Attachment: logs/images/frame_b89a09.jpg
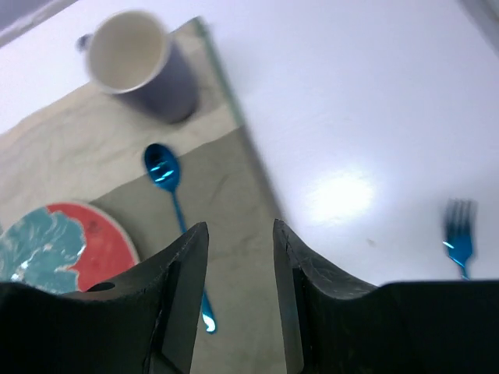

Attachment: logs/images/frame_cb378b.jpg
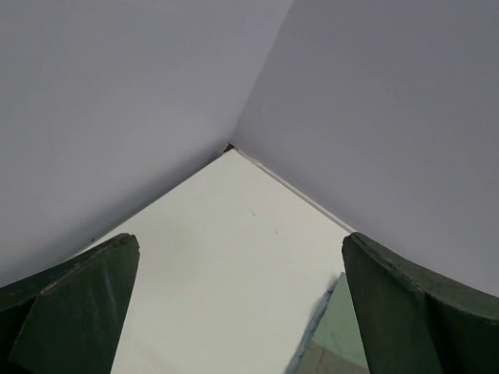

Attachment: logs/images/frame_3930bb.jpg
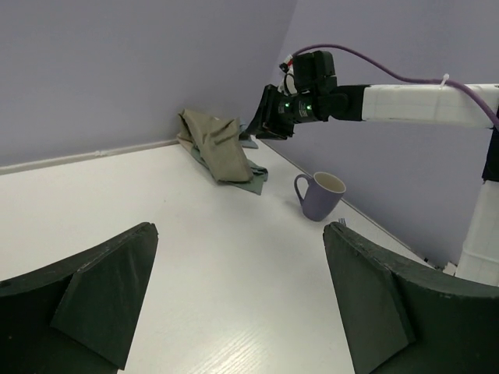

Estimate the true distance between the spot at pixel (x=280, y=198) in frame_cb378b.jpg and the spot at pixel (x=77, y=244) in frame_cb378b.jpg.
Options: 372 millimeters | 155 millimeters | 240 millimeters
372 millimeters
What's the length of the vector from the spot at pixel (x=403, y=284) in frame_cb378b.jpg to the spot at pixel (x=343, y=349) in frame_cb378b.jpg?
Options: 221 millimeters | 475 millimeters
475 millimeters
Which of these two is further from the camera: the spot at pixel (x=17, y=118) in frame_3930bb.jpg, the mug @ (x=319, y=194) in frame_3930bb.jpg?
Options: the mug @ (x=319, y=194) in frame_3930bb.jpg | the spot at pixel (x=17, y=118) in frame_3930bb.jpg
the mug @ (x=319, y=194) in frame_3930bb.jpg
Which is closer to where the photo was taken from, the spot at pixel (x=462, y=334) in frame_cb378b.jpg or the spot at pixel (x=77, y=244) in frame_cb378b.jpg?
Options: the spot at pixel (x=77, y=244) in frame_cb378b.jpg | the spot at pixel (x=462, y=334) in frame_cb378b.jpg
the spot at pixel (x=462, y=334) in frame_cb378b.jpg
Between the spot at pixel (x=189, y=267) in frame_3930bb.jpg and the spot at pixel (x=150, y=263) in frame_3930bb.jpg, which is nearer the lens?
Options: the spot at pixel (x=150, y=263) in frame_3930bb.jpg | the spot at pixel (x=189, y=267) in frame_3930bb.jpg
the spot at pixel (x=150, y=263) in frame_3930bb.jpg
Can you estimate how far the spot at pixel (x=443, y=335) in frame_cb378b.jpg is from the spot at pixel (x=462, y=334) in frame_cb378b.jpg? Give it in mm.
7 millimeters
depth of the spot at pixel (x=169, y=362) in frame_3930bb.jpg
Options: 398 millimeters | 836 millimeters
398 millimeters
